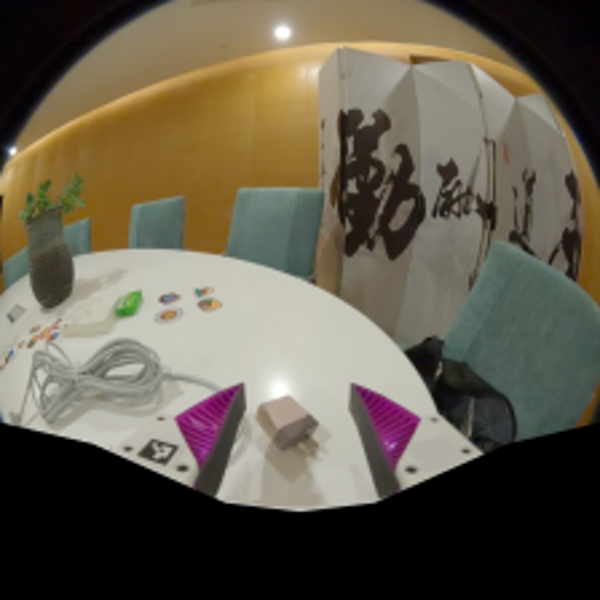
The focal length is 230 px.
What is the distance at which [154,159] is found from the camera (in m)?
1.958

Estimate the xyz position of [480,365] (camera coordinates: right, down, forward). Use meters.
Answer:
(0.386, 0.142, 0.372)

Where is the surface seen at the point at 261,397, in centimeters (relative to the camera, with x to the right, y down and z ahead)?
(-4.4, 11.1, 24.5)

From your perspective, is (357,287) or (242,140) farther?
(242,140)

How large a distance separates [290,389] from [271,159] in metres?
2.275

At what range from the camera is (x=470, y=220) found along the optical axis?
0.769m

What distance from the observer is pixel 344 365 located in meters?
0.297

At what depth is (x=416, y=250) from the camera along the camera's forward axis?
1.150 meters

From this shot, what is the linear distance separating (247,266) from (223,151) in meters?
2.073

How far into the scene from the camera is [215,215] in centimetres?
231.6

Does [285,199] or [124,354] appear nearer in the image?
[124,354]

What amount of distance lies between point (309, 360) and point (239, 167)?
233.8cm

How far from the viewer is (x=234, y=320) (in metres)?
0.392

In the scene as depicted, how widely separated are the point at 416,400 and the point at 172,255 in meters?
0.849

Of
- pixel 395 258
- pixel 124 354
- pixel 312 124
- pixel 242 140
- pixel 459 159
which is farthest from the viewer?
pixel 242 140

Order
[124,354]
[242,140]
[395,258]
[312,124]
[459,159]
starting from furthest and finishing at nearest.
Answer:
[242,140]
[312,124]
[395,258]
[459,159]
[124,354]

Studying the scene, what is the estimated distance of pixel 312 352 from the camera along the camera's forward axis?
1.061 feet

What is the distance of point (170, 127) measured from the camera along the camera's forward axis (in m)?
1.790

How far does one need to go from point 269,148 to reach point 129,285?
6.616ft

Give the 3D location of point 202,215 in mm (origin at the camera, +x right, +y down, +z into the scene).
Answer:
(-1086, -925, 2323)

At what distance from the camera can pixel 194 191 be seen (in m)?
2.201

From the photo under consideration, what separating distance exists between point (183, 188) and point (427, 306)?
2.592 m

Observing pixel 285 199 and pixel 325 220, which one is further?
pixel 325 220
